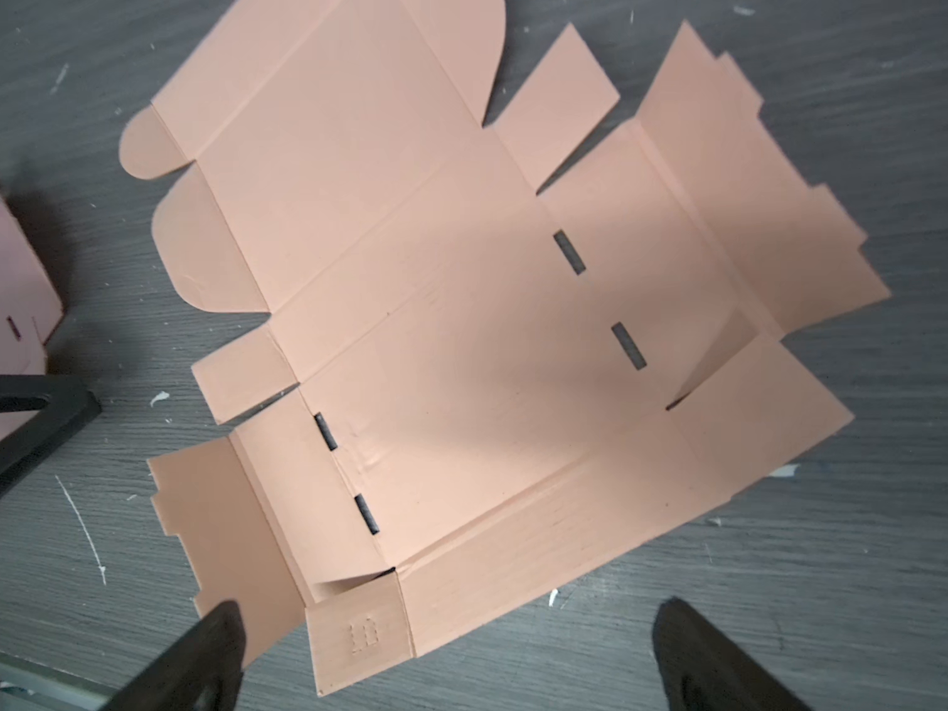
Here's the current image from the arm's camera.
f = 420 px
Is the paper box @ x=532, y=354 rightward of where the gripper currently is? Format: JSON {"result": true}
how much further does the gripper need to advance to be level with the paper box @ x=532, y=354
(in millimetres) A rough figure will do. Format: JSON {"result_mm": 110}
